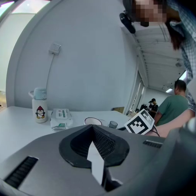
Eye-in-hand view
straight-line distance point (47, 114) to the penguin-print bottle at (39, 110) (cm): 6.4
lens-to-penguin-print bottle at (39, 110) distance (cm): 19.0
point (139, 98) distance to camera (cm): 385.3
point (47, 114) depth (cm): 24.3
